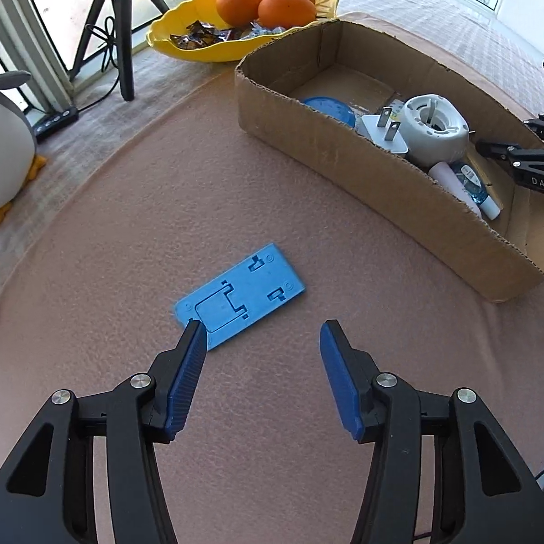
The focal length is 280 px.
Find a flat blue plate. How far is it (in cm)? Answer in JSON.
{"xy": [240, 293], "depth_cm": 16.8}
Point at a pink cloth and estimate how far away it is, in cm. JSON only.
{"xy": [133, 234], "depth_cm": 19.2}
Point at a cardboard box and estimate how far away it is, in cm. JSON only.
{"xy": [361, 170], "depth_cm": 16.0}
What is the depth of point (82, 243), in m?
0.191
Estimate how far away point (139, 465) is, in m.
0.045
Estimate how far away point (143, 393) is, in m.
0.070
